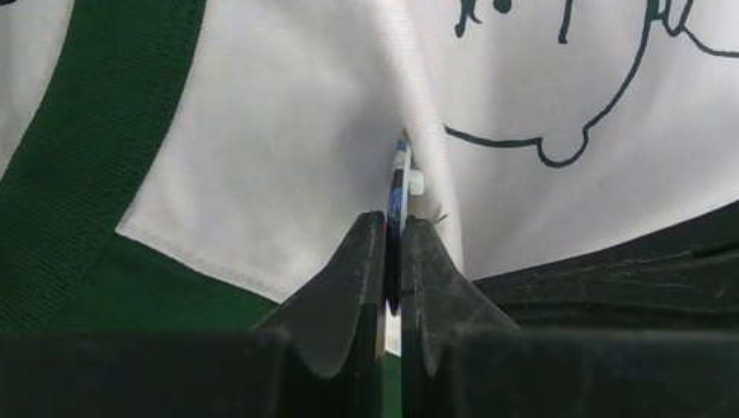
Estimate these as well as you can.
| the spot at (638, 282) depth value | 13.1 centimeters. |
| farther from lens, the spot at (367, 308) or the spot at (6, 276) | The spot at (6, 276). |
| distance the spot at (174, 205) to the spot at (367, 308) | 6.9 centimeters. |
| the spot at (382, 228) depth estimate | 13.8 centimeters. |
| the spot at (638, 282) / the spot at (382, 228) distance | 5.3 centimeters. |
